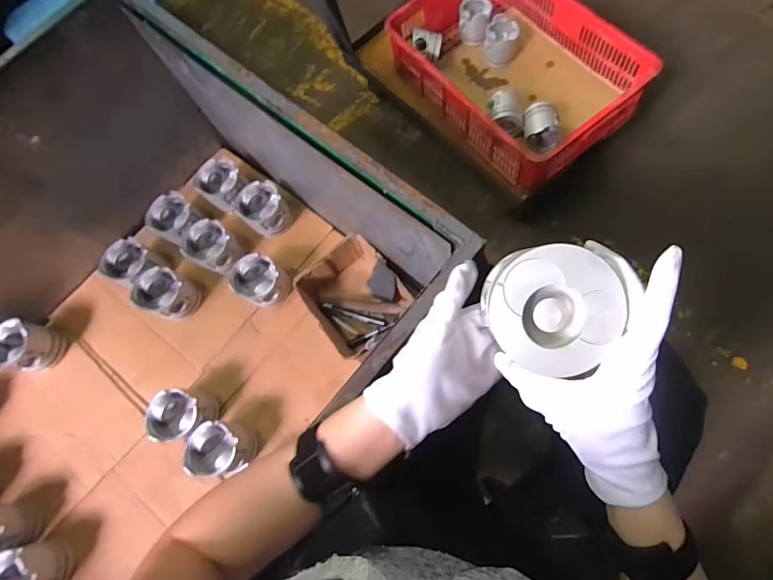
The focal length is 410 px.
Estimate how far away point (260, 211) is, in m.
0.884
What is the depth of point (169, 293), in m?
0.840
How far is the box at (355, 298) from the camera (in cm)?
85.5
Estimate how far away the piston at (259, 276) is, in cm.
88.6
